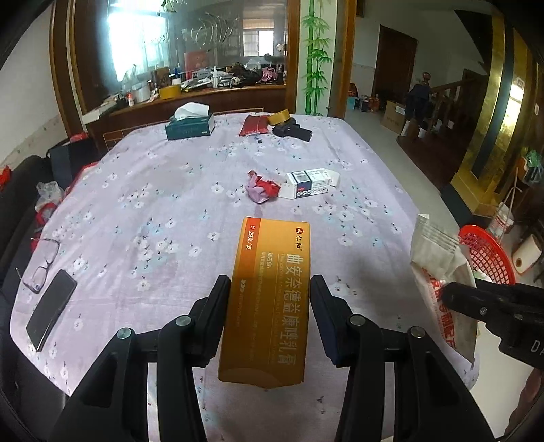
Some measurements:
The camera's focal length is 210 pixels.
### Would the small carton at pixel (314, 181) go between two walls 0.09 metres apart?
Yes.

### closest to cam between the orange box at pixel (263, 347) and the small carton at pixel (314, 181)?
The orange box.

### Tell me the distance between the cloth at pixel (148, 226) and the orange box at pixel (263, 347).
Around 0.316 metres.

